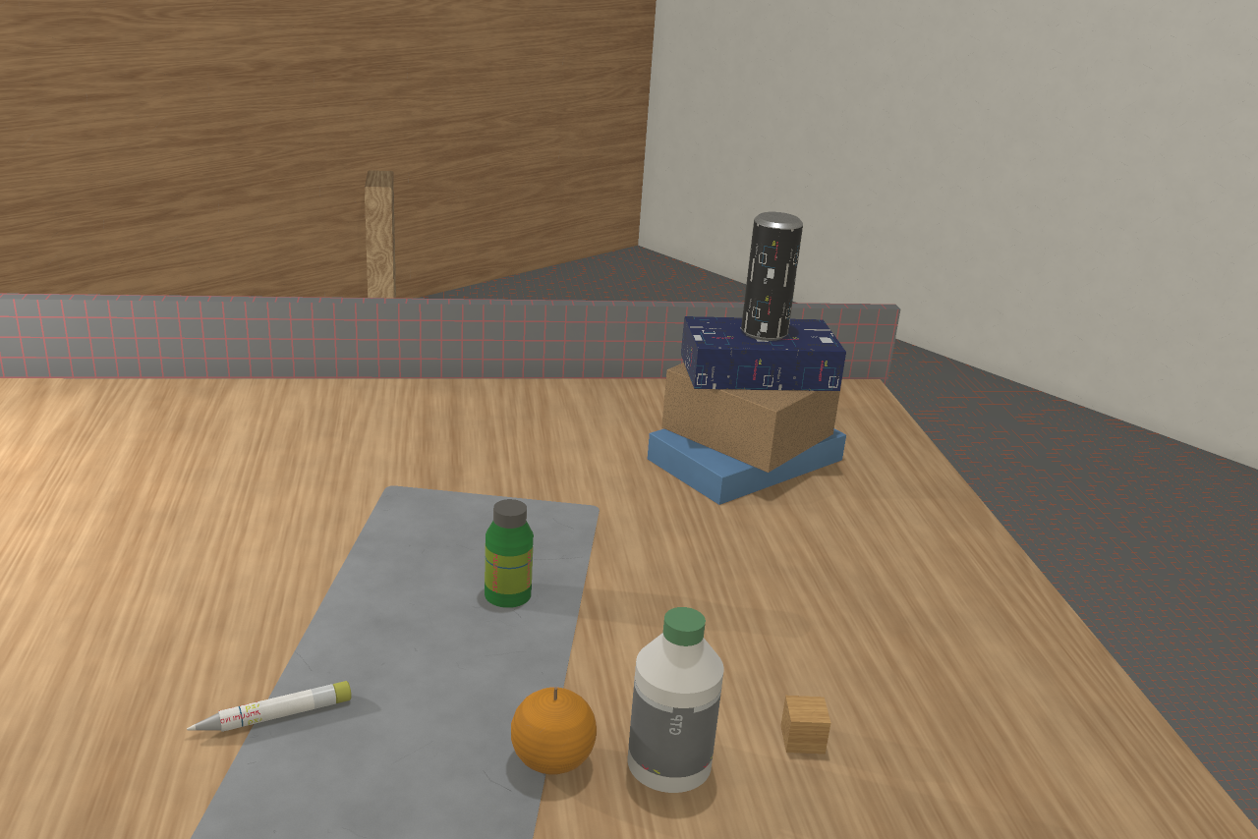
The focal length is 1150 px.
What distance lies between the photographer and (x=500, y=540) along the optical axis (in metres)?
1.037

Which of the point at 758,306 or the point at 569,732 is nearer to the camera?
the point at 569,732

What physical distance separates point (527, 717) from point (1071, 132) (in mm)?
3201

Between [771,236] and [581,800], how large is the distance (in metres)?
0.634

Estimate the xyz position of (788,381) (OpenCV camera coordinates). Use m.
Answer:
(0.177, -0.042, 1.278)

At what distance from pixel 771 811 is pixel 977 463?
2.600 metres

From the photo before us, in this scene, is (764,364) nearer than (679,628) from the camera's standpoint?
No

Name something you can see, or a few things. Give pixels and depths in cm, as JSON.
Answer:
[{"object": "can", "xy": [771, 275], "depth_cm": 124.4}, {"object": "block", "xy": [805, 724], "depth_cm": 90.4}]

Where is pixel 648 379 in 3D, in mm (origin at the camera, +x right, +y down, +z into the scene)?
(26, -54, 1558)

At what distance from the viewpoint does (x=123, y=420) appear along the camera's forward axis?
1.346 metres

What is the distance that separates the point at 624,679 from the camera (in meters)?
0.984

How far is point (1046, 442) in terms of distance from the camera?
3.450 metres

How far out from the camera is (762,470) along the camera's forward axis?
1.269m

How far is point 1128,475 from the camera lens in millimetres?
3293

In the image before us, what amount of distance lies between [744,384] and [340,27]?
279.8 cm

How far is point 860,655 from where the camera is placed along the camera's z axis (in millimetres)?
1037

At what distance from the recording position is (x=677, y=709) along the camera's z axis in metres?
0.833

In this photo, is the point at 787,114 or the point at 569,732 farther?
the point at 787,114
